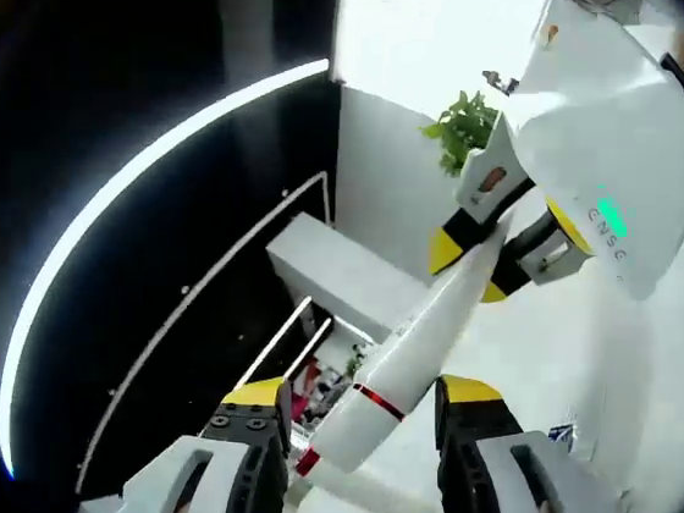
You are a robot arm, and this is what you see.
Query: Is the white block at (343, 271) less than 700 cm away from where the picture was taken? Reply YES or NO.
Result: YES.
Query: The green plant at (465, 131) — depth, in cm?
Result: 73.4 cm.
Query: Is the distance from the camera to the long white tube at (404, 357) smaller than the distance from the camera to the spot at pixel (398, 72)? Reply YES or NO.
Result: YES.
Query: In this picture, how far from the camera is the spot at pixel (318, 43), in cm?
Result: 201.7 cm.
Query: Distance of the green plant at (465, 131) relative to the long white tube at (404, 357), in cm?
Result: 88.3 cm.
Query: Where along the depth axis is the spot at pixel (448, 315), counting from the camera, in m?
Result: 0.107 m.
